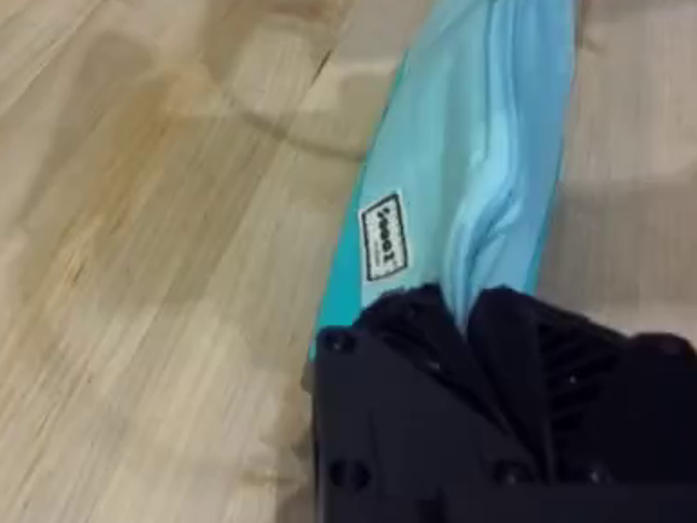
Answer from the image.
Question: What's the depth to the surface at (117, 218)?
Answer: 297 millimeters

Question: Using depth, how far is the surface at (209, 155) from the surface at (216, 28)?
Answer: 95 millimeters

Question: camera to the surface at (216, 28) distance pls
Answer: 372 millimeters

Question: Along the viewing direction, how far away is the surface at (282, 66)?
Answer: 361 millimeters

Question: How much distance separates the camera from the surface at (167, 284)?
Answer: 283 millimeters

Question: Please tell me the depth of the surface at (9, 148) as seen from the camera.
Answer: 312 millimeters

